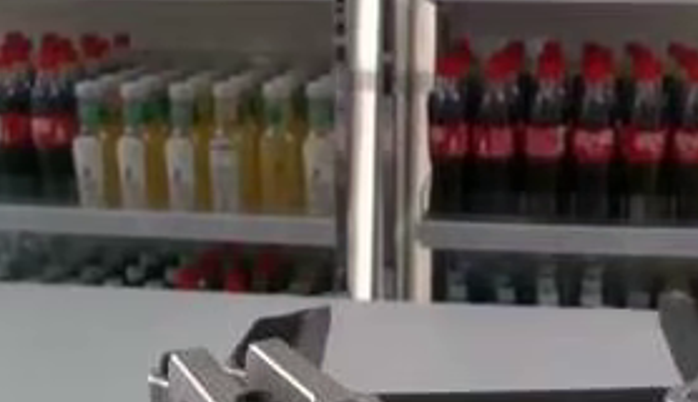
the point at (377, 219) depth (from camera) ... 1.123 m.
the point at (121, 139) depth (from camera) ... 1.317 m.
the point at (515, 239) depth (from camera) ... 1.180 m.
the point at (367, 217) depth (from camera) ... 1.125 m.
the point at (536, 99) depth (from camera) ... 1.162 m.
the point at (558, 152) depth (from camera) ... 1.163 m.
